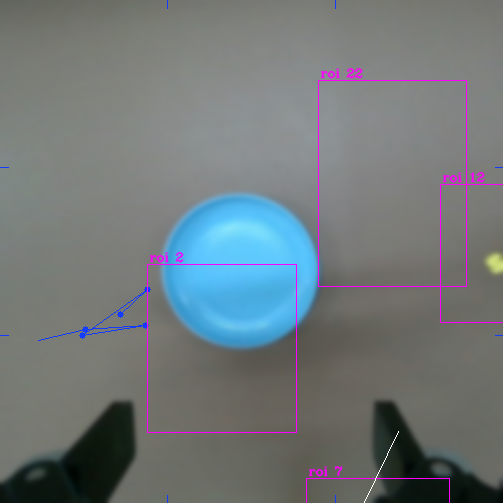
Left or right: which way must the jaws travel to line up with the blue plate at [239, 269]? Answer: left
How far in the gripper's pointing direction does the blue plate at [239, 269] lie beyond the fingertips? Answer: about 37.1 centimeters
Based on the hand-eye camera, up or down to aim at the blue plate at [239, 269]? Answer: up
